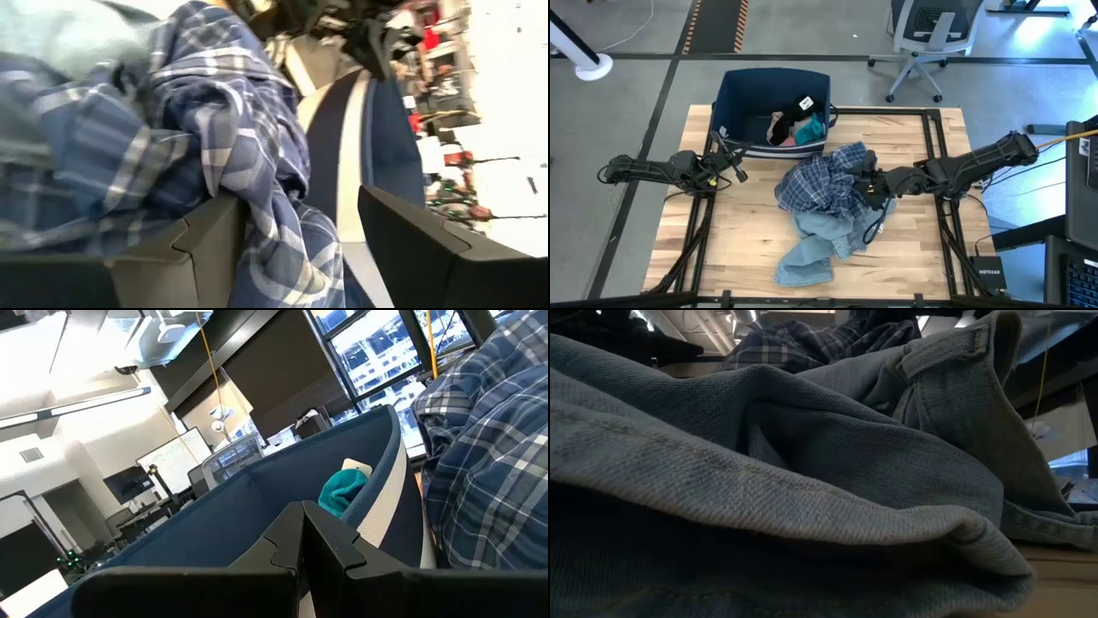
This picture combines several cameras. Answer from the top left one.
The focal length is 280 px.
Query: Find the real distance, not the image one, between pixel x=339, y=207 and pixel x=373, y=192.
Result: Straight line: 17.8 cm.
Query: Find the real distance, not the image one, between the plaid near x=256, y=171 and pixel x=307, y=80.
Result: Straight line: 74.5 cm.
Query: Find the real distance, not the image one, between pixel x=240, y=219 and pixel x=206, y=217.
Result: Straight line: 2.2 cm.
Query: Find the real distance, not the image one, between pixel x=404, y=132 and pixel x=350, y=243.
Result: Straight line: 39.4 cm.
